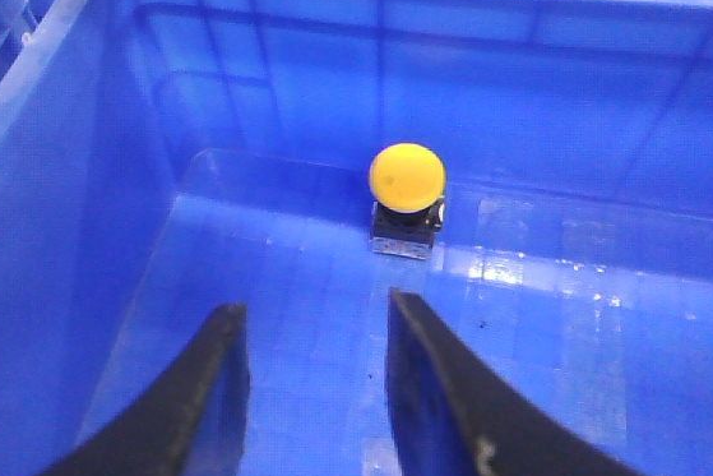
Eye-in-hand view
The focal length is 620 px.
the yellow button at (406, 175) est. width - 0.037 m
